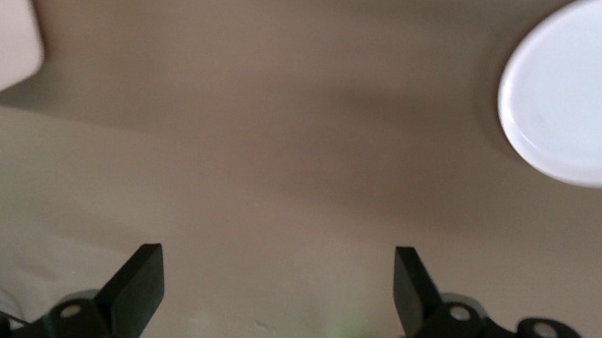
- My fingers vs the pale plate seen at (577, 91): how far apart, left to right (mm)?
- right: 265 mm
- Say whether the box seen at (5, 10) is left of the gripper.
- yes
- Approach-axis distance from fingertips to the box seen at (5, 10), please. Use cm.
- ~27.9 cm
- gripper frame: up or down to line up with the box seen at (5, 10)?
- up
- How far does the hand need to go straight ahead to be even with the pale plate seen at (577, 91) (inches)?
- ~8.2 in
